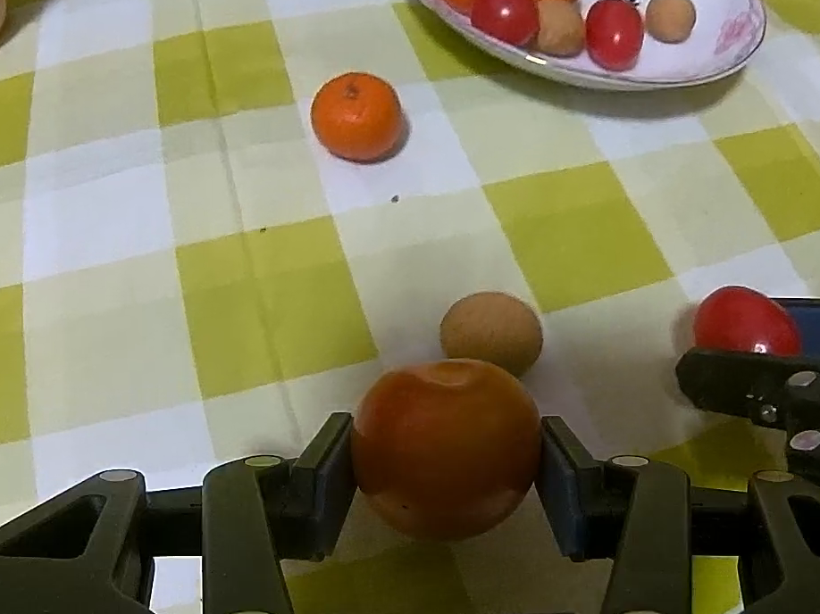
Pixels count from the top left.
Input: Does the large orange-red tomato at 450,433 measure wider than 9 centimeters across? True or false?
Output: false
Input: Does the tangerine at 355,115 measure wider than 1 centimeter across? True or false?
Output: true
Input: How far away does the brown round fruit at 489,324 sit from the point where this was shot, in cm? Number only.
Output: 19.0
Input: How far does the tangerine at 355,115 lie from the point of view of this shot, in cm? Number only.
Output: 22.3
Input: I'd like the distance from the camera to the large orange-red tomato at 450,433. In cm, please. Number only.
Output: 12.3
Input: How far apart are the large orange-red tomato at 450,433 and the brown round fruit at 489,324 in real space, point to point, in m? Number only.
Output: 0.070
